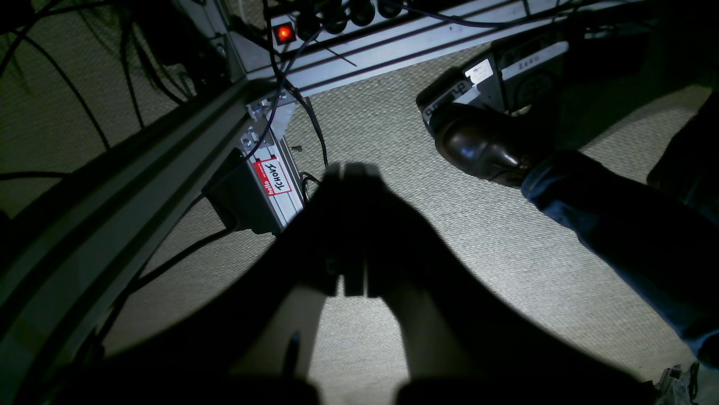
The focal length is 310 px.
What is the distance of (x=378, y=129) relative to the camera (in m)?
0.61

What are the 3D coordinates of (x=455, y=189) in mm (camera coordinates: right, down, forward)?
(214, -31, 687)

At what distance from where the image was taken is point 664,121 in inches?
23.60

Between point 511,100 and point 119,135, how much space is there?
2.889ft

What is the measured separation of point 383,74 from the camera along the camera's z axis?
0.56 metres

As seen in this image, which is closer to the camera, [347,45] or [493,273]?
[347,45]

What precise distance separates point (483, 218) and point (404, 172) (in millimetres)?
236

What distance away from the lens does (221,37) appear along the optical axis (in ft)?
1.49

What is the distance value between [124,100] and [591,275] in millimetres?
1266

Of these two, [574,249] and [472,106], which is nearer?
[472,106]

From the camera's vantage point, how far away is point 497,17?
45.6cm

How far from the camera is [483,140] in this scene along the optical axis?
1.771ft

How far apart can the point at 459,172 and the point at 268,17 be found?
1.506 ft

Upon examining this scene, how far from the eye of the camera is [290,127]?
61.2 centimetres

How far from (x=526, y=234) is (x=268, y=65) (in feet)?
2.26

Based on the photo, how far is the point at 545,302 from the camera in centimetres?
89.9

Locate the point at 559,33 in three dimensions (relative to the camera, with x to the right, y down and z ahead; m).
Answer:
(0.326, -0.276, 0.499)

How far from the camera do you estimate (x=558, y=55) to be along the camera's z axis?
0.53 metres

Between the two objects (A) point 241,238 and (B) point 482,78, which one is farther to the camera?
(A) point 241,238

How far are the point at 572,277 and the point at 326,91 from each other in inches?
32.24

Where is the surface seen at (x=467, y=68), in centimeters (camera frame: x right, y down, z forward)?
(18.7, -23.3, 53.4)
